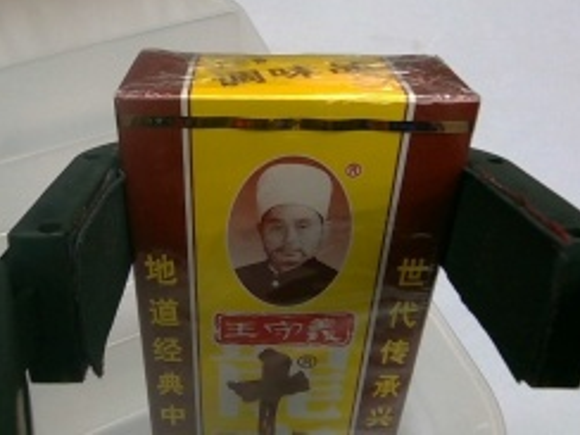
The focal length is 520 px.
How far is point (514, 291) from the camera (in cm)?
7.4
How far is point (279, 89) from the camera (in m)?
0.082
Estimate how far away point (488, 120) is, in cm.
27.1
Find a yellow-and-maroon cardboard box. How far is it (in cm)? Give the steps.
Location: (293, 153)
Endpoints: (134, 242), (440, 242)
Size in the image = 440 − 134 = 306 px
Actual size ≈ 5.3 cm
Depth = focal length × actual size ÷ size in the image = 520 × 5.3 ÷ 306 = 9.0 cm
